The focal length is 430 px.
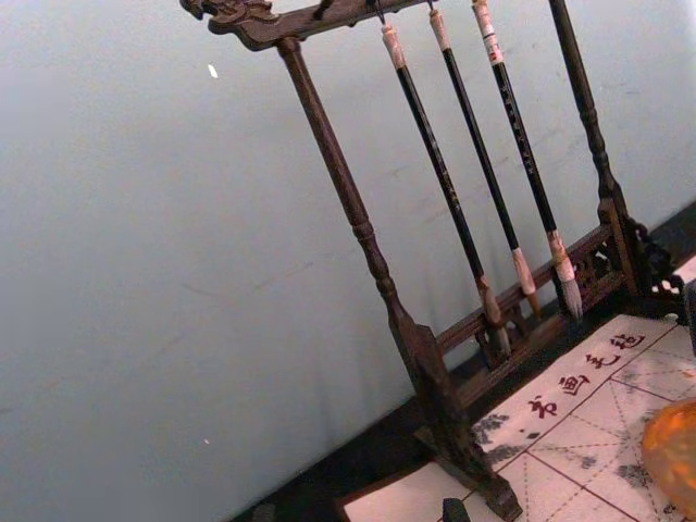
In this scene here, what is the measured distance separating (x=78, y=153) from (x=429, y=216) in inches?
11.09

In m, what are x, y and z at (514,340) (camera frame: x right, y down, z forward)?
(0.118, 0.062, 0.304)

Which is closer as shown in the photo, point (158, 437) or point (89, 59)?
point (89, 59)

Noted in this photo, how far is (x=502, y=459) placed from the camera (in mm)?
275

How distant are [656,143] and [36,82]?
595 millimetres

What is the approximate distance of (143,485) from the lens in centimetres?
34.0

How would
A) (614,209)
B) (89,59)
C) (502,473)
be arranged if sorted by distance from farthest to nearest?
(614,209) > (89,59) > (502,473)

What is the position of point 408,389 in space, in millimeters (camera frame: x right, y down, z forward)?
(57, 131, 414)

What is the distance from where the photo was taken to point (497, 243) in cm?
42.8

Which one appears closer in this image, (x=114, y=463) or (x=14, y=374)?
(x=14, y=374)

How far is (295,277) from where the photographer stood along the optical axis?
1.176ft

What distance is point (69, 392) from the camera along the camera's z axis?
0.31 meters

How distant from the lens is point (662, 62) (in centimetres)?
47.3

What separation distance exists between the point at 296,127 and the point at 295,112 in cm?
1.2

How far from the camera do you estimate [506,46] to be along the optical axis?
0.40 metres

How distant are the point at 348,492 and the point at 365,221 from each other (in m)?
0.21

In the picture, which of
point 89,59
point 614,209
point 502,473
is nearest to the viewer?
point 502,473

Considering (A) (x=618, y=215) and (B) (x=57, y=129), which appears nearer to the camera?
(B) (x=57, y=129)

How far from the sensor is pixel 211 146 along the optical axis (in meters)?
0.32

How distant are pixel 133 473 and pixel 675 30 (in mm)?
695

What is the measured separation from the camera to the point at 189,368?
0.34m

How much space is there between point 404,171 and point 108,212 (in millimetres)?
237

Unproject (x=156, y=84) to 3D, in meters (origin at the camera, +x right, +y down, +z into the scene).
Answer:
(-0.139, -0.122, 0.305)
